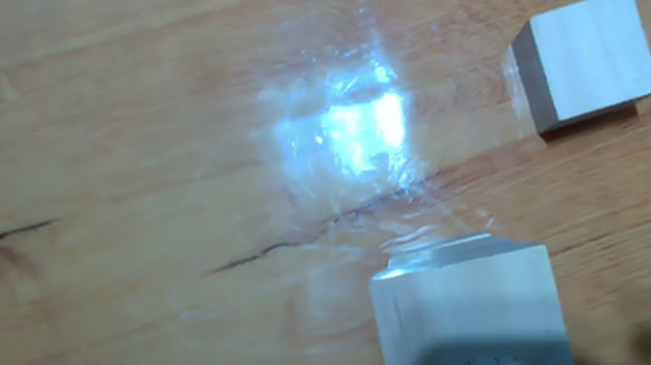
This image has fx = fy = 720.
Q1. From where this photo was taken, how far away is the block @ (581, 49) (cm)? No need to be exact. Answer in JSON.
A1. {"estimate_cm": 40}

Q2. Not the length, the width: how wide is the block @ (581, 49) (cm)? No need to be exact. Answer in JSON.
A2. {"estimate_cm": 8}

